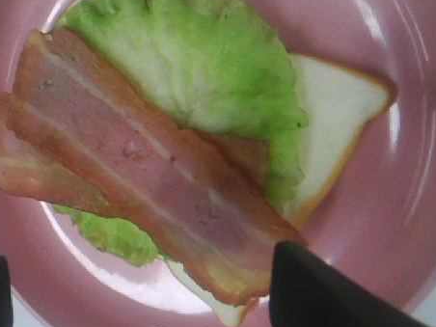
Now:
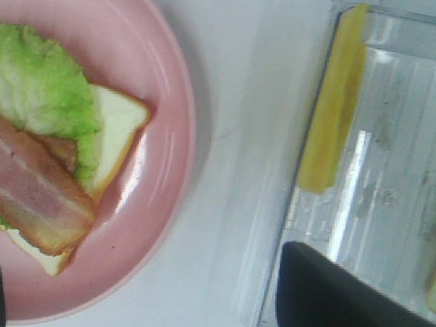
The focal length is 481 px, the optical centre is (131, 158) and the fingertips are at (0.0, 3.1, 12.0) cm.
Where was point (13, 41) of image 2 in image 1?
[172, 0]
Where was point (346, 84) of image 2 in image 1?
out of view
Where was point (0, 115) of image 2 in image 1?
[154, 105]
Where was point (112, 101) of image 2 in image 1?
[326, 79]
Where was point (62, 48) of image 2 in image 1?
[243, 3]
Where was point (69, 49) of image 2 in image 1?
[253, 4]
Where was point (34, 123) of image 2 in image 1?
[202, 116]
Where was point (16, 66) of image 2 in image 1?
[176, 35]
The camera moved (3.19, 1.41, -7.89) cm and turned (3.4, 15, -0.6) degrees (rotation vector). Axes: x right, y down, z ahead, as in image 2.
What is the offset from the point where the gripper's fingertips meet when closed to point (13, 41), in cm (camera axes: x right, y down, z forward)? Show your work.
Same point in image 1: (172, 0)
Lens distortion: small
With the camera's turn undone = (172, 0) rotated by (-3.4, -15, 0.6) degrees = (47, 29)
Disparity in x = 47 - 13 = 34 px
Pixels from centre = 47 - 131 = -84 px
Depth = (focal length * move right - pixels from centre * move ahead) / disparity = (481 * 3.19 - (-84) * (-7.89)) / 34 = (1534.39 - 662.76) / 34 = 871.63 / 34 = 25.6 cm
Right of the camera = (x - centre x) * depth / focal length = (13 - 131) * 25.6 / 481 = -6.3 cm
Down from the camera = (y - centre y) * depth / focal length = (41 - 158) * 25.6 / 481 = -6.2 cm
From the fingertips = (right, down, depth) - fingertips = (-6.3, -6.2, 25.6) - (0.0, 3.1, 12.0) = (-6.3, -9.3, 13.6) cm
Would the fingertips close on that exact spot? no
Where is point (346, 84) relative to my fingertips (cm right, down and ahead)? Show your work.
Same point in image 1: out of view, so can't triangulate
Estimated depth: about 21.5 cm
Right of the camera = (x - centre x) * depth / focal length = (346 - 131) * 21.5 / 481 = 9.6 cm
Down from the camera = (y - centre y) * depth / focal length = (84 - 158) * 21.5 / 481 = -3.3 cm
From the fingertips = (right, down, depth) - fingertips = (9.6, -3.3, 21.5) - (0.0, 3.1, 12.0) = (9.6, -6.4, 9.5) cm
Would the fingertips close on that exact spot? no
